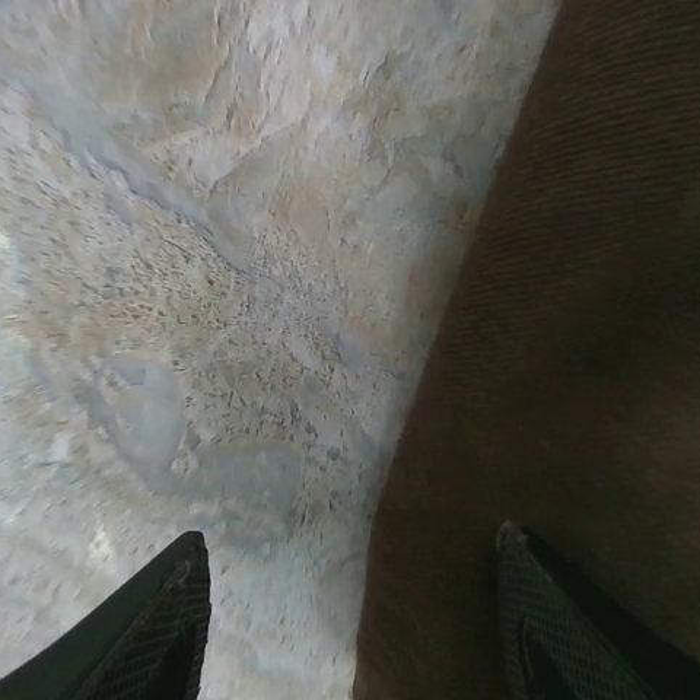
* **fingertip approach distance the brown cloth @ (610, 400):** 1.7 cm
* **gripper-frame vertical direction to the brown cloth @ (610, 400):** up
